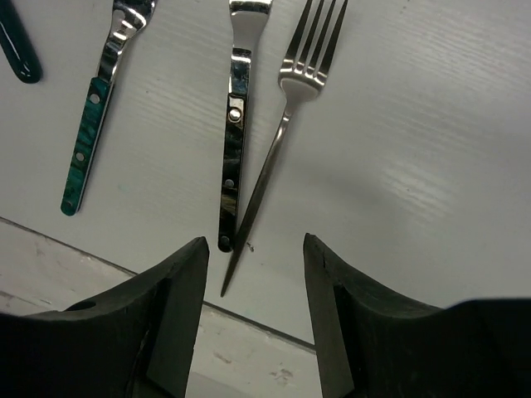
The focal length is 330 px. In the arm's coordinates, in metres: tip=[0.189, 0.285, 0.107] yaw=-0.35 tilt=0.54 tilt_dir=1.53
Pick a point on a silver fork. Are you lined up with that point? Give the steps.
Silver fork: pixel (278, 149)
Where the gripper would land: (280, 187)
Error right in the picture ≈ -0.001 m
Error up in the picture ≈ 0.026 m
Picture right, in the arm's axes = (cos(yaw), sin(yaw)) = (cos(-0.35), sin(-0.35)) = (0.939, -0.343)
Picture up, in the arm's axes = (-sin(yaw), cos(yaw)) = (0.343, 0.939)
Move = error right × picture right + error up × picture up = -0.001 × (0.939, -0.343) + 0.026 × (0.343, 0.939) = (0.008, 0.025) m
Target = tip + move = (0.189, 0.285) + (0.008, 0.025) = (0.197, 0.310) m
Distance to move = √(0.008² + 0.025²) = 0.026 m
Lined up (within 0.02 m)? 0.026 ≥ 0.02, so no
